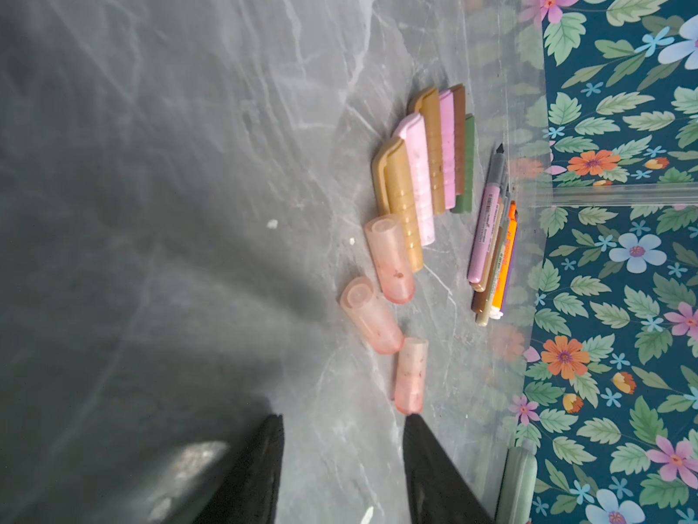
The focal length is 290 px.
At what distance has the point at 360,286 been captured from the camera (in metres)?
0.116

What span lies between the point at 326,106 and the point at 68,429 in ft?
0.344

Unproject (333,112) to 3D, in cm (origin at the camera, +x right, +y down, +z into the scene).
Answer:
(-0.6, -5.0, 10.5)

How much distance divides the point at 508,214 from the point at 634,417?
594mm

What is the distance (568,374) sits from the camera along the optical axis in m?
0.657

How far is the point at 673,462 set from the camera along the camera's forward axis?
53.8 cm

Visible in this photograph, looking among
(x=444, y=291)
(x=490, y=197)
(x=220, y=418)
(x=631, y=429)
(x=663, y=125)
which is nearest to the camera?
(x=220, y=418)

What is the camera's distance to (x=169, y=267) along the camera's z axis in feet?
0.224

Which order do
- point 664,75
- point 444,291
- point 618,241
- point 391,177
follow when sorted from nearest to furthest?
point 391,177 → point 444,291 → point 664,75 → point 618,241

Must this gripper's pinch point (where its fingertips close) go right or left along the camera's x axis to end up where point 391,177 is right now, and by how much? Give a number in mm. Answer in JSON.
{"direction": "right", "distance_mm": 20}

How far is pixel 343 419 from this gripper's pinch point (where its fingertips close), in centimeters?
3.7

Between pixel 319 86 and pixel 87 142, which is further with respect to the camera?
pixel 319 86

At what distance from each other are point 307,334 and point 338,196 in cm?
4.9

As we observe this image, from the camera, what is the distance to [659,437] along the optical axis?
556 millimetres

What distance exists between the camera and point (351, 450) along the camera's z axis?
0.135m

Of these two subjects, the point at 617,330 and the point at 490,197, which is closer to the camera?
the point at 490,197

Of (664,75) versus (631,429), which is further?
(631,429)

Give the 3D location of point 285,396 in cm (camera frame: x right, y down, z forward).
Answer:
(-2.2, 4.3, 10.0)

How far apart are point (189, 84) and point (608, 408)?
2.781 ft

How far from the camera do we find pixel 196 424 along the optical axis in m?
0.077

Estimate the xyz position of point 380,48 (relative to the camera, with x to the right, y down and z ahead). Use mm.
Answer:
(13, -83, 123)

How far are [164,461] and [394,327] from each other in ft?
0.288

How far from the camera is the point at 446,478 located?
0.219 ft

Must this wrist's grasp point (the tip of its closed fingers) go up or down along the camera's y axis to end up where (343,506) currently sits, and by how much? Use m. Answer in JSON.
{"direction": "down", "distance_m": 0.055}

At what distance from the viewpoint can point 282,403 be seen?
0.327 ft

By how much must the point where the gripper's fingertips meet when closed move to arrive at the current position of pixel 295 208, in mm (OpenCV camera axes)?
(-16, -68, 2)

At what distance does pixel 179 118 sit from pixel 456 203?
0.554 ft
